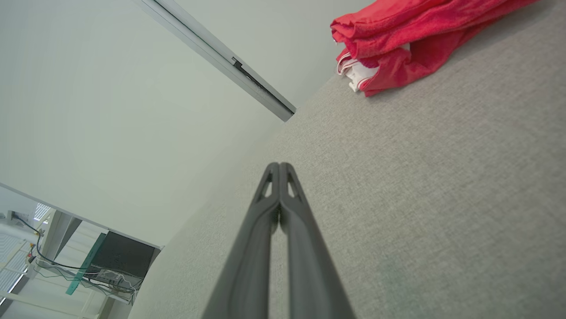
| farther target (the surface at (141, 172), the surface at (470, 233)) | The surface at (141, 172). |
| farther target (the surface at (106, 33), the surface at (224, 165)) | The surface at (224, 165). |
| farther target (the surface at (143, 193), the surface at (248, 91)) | The surface at (143, 193). |
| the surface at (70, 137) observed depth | 737mm. |
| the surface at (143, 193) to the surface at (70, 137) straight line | 325mm. |
